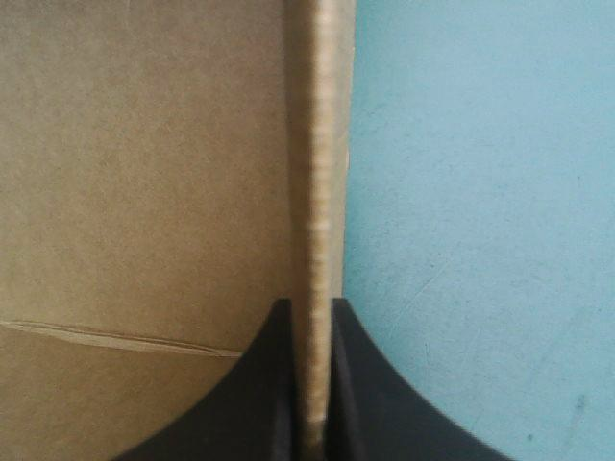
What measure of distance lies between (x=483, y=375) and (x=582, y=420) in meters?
0.063

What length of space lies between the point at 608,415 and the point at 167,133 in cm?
30.6

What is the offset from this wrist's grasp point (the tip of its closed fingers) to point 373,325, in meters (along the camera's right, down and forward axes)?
(0.043, 0.045, 0.193)

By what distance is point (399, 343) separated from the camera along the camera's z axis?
311mm

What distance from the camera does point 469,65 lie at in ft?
1.155

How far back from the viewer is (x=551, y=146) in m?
0.334

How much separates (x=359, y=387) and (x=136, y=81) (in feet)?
0.449

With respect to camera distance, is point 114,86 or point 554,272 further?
point 554,272

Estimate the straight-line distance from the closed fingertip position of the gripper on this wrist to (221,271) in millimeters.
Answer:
66

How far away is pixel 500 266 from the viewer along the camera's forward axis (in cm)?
31.8

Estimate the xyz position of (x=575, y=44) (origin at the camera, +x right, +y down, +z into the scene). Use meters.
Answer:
(0.196, -0.120, 0.350)

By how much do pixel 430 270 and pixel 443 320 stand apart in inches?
1.31

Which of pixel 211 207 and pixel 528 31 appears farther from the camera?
pixel 528 31

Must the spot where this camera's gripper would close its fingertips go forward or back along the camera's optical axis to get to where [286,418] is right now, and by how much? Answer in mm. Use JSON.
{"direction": "back", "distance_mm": 50}

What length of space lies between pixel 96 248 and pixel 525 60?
317 millimetres

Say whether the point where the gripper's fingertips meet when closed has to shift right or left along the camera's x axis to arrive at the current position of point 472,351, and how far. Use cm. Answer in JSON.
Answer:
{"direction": "right", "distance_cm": 10.5}

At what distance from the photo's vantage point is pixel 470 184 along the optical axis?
0.332 m

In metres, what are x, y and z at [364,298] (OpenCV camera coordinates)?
(0.039, 0.061, 0.319)

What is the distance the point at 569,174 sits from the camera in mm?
328

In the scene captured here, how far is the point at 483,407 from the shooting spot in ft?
0.980

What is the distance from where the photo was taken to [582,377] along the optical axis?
0.980 ft

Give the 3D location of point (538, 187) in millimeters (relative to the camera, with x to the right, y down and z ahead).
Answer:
(159, -14, 328)

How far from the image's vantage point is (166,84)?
169 mm

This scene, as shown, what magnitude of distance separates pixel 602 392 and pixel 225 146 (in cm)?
28.2

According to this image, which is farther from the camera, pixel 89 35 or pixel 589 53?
pixel 589 53
